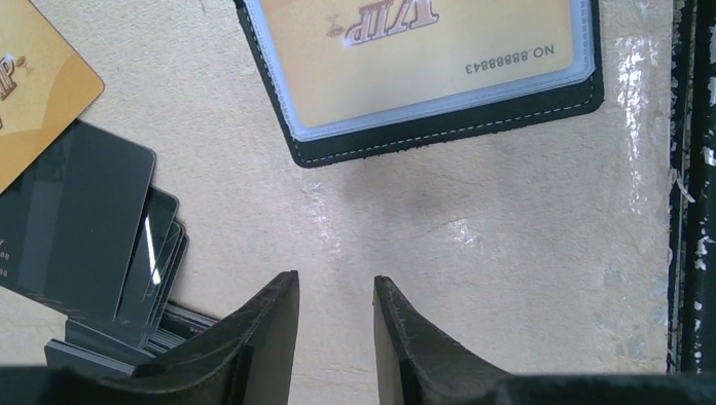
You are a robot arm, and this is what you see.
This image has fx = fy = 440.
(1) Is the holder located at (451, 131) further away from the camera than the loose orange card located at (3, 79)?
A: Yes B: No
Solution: B
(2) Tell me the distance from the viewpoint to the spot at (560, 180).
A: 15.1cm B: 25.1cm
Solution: A
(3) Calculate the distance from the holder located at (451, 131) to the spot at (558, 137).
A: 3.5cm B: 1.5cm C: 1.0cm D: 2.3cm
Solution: A
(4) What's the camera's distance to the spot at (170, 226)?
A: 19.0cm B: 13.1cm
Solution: A
